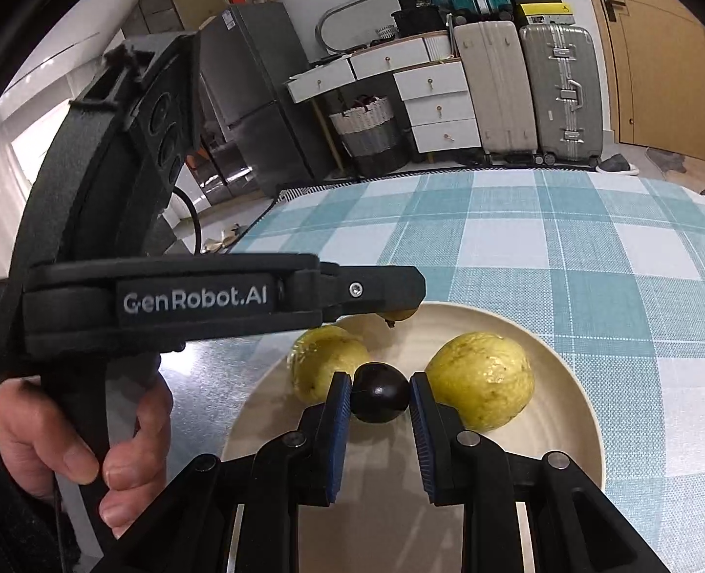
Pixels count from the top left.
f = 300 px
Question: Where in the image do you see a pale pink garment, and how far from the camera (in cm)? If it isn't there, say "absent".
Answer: absent

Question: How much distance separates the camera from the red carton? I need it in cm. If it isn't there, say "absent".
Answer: absent

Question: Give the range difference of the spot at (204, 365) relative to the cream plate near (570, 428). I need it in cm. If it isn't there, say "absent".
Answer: Roughly 15.1 cm farther from the camera.

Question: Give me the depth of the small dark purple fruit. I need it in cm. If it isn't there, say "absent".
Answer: About 11.0 cm from the camera.

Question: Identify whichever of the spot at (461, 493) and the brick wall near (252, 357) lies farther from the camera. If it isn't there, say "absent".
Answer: absent

